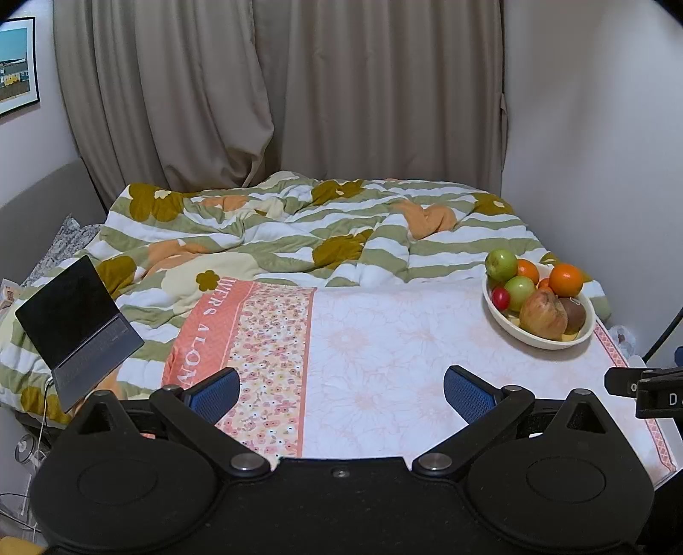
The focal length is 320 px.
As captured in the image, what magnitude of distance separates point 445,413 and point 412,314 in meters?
0.17

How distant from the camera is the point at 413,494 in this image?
52 mm

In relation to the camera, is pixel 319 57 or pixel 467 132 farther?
pixel 467 132

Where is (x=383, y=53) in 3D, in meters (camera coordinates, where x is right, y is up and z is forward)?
(0.184, 1.062, 1.078)

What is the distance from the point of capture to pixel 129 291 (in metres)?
0.82

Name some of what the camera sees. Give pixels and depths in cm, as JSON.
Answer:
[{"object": "laptop", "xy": [77, 324], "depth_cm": 66.8}]

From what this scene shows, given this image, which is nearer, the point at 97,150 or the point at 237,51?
the point at 237,51

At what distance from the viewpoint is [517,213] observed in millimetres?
1279

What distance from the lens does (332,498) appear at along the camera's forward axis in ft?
0.17

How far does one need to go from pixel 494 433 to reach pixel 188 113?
4.968ft

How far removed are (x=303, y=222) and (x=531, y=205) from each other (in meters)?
0.96

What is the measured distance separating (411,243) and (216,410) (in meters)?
0.93

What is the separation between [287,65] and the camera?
110.8 centimetres

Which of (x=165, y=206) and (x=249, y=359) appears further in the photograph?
(x=165, y=206)

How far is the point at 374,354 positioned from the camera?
404mm

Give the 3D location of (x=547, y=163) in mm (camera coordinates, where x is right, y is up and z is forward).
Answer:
(809, 526, 979)

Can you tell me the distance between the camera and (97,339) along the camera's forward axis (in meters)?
0.69

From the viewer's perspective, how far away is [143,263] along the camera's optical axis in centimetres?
88.1
